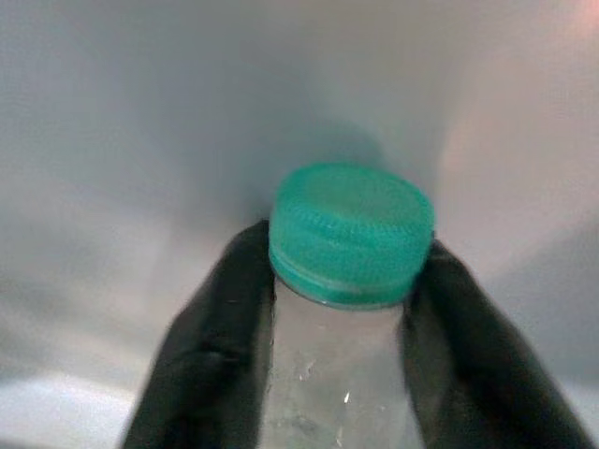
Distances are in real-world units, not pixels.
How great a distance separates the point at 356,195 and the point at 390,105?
0.018 metres

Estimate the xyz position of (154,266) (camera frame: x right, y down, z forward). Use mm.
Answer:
(-39, 13, 101)

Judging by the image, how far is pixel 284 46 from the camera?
0.065 meters

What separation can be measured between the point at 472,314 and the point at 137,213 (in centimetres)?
7.6

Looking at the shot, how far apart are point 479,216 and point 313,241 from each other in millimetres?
41

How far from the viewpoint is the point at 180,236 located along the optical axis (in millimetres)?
94

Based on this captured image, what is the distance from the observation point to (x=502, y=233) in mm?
87

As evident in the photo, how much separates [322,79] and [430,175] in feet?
0.099

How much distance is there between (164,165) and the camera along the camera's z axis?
0.082 m

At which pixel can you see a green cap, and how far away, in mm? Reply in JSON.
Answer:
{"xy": [351, 233], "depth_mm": 69}

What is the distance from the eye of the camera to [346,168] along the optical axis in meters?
0.080

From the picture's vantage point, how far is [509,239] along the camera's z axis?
0.087 meters

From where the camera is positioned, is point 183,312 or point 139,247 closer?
point 183,312

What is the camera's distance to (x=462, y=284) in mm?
70

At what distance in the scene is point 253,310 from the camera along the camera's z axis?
66 mm

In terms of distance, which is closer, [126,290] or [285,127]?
[285,127]

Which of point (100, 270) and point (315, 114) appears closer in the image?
point (315, 114)

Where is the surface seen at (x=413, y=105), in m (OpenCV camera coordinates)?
(0.022, -0.022, 0.071)
